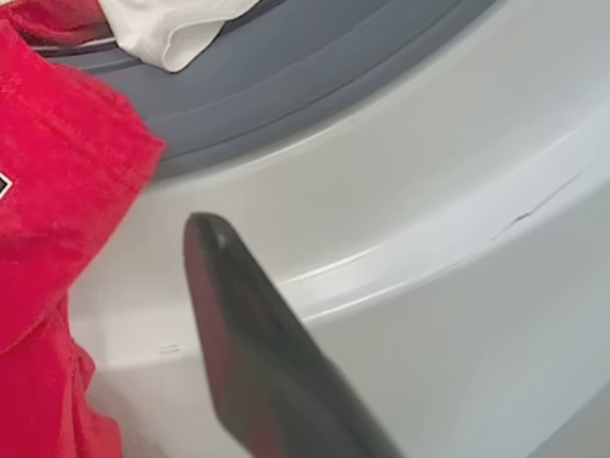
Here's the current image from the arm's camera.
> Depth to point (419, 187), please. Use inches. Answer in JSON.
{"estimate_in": 11.0}
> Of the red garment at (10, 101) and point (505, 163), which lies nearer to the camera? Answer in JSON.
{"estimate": "red garment at (10, 101)"}
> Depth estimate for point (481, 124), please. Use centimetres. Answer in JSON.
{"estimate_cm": 26.7}
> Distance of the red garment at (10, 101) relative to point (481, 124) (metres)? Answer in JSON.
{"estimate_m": 0.160}
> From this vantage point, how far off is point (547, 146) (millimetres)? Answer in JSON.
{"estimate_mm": 274}
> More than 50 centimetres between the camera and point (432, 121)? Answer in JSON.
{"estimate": false}
